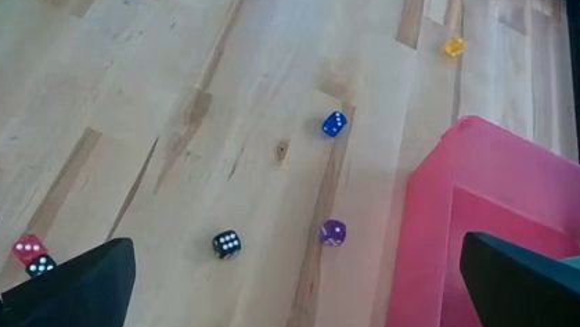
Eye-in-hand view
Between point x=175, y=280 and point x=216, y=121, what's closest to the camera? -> Point x=175, y=280.
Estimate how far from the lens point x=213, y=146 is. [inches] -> 12.4 in.
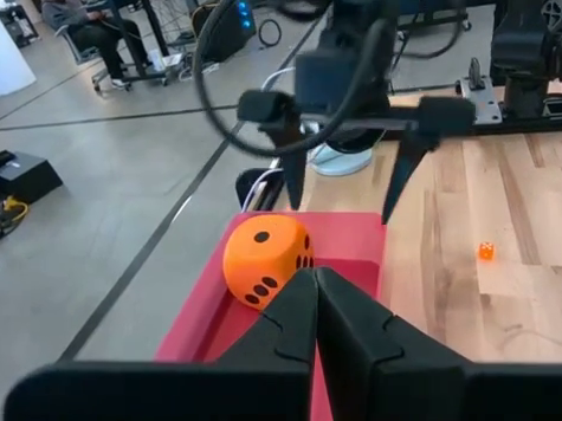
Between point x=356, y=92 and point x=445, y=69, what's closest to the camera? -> Point x=356, y=92.
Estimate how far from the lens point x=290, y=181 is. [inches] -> 13.3 in.
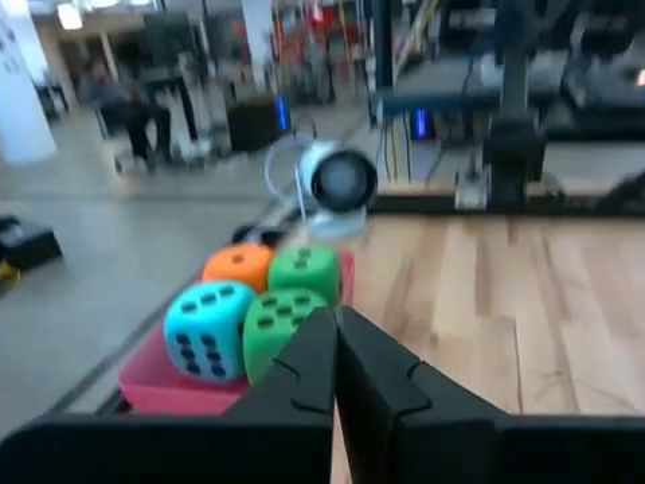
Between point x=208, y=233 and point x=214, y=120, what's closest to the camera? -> Point x=208, y=233.
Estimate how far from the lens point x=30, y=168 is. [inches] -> 201.5 in.
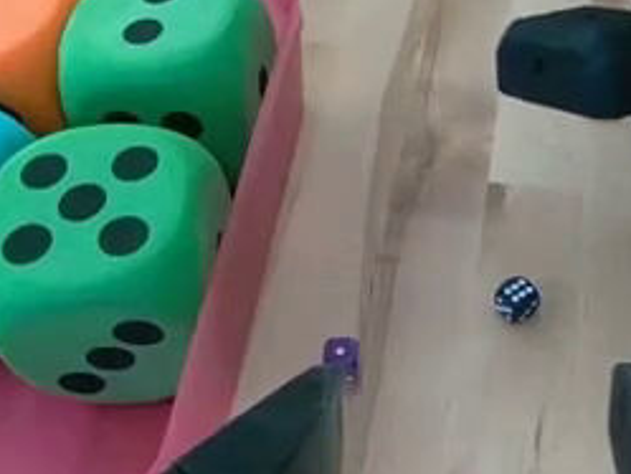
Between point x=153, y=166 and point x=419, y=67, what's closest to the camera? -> Point x=153, y=166.
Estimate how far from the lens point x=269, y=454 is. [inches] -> 3.0 in.
